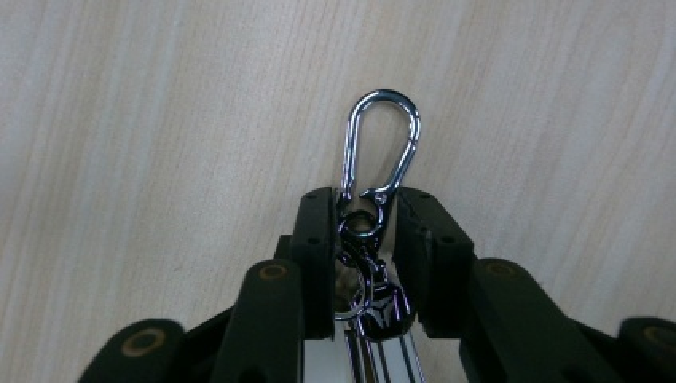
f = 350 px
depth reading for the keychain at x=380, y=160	10.7 cm.
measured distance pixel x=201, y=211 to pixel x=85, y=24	6.6 cm.
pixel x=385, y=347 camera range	8.7 cm.
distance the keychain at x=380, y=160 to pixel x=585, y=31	7.3 cm.
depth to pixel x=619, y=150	10.8 cm.
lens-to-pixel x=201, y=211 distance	11.1 cm.
